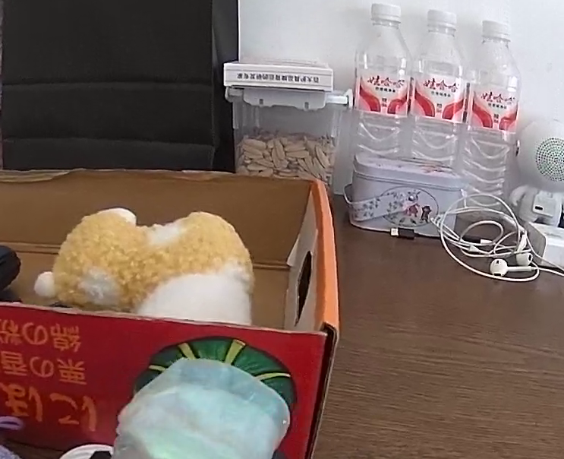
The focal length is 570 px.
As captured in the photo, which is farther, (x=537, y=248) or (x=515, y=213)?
(x=515, y=213)

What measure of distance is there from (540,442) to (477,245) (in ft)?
0.85

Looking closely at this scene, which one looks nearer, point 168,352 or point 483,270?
point 168,352

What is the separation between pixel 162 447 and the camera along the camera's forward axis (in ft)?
0.38

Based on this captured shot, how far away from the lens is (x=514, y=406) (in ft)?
0.90

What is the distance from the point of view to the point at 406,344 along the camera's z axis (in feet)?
1.08

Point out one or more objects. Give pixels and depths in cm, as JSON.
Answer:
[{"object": "black paper bag", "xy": [117, 34], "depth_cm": 54.5}]

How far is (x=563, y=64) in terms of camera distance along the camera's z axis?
1.930 ft

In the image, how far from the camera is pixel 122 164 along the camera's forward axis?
0.58 metres

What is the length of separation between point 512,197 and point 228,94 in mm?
334

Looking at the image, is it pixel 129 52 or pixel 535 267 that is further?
pixel 129 52

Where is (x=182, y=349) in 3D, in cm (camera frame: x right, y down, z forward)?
(-3.3, 4.1, 18.6)

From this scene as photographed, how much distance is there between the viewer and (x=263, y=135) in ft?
1.81

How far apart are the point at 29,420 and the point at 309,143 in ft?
1.31

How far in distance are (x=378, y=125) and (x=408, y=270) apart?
207 mm

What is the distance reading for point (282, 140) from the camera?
54.7cm

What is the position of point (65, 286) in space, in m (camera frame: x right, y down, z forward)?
(-0.107, 0.027, 0.265)

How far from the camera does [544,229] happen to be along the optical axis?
0.51 metres
